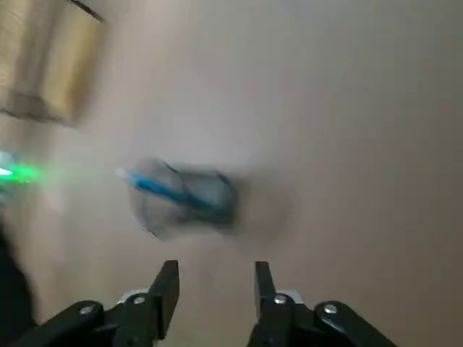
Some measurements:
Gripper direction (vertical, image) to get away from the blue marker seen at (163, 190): down.
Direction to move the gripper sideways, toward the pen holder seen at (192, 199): left.
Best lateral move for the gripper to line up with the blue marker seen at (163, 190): left.
